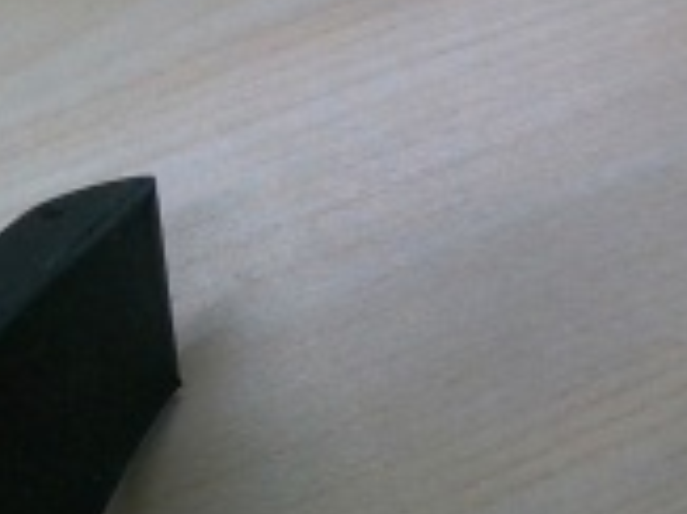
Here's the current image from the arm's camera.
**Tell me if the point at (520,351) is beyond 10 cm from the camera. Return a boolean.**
True

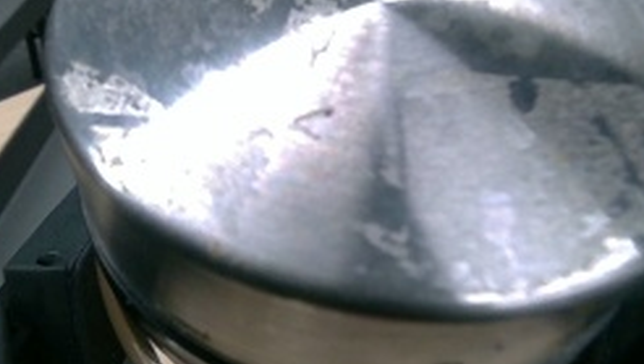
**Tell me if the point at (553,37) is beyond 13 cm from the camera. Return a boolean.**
False

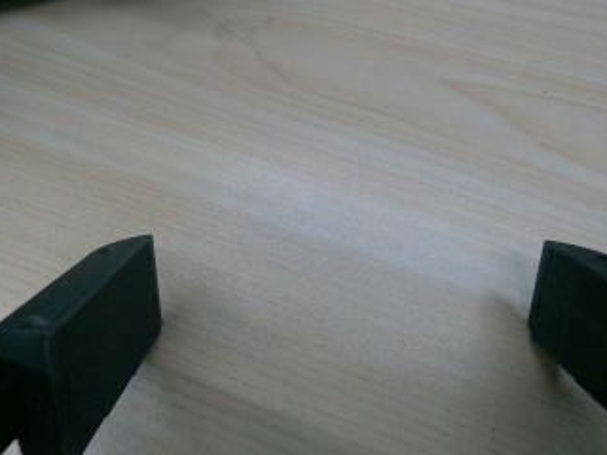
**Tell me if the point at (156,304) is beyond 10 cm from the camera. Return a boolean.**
False

